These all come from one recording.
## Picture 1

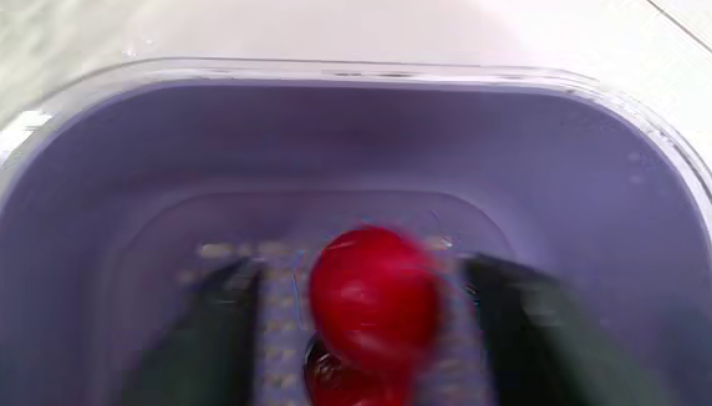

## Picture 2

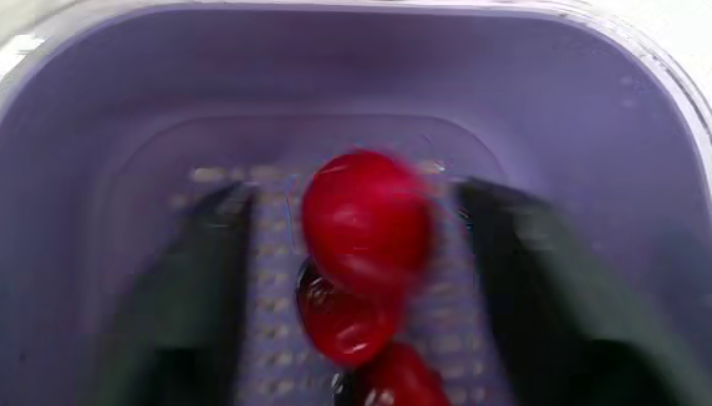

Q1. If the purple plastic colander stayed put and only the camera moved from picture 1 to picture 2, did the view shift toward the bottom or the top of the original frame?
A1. The bottom

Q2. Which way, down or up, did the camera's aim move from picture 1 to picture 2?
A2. Down

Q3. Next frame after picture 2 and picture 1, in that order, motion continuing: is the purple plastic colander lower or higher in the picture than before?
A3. Lower

